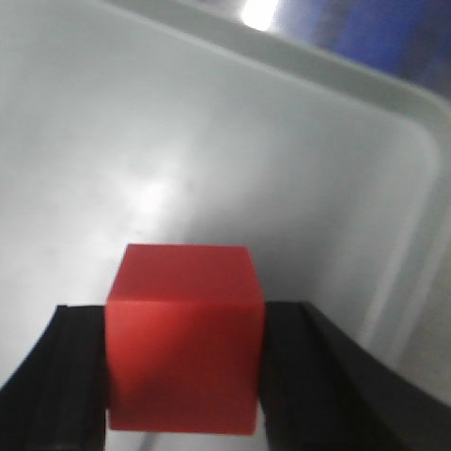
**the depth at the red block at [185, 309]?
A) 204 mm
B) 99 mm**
B

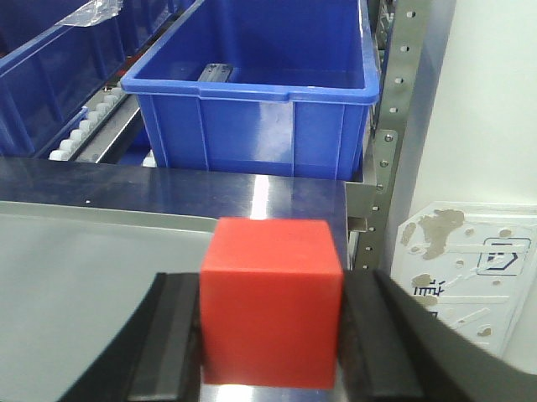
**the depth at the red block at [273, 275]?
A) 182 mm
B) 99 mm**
B

